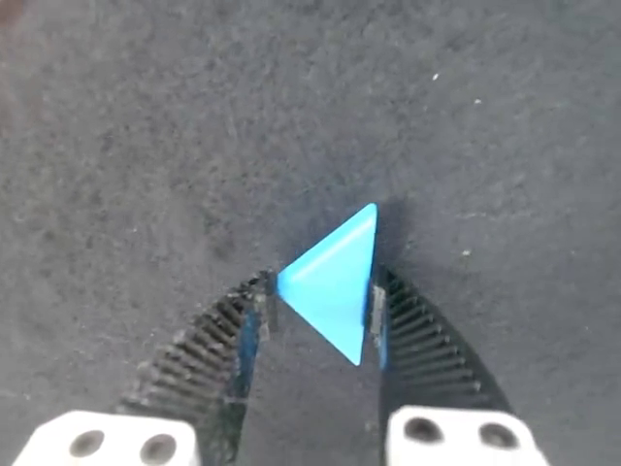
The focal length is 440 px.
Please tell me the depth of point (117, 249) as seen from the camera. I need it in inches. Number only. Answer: 5.3
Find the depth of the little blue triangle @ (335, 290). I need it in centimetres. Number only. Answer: 11.9
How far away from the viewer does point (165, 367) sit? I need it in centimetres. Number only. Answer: 9.1
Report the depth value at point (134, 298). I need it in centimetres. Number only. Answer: 14.2
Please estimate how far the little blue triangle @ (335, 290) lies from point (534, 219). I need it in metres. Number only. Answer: 0.058
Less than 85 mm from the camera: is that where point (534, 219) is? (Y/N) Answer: N
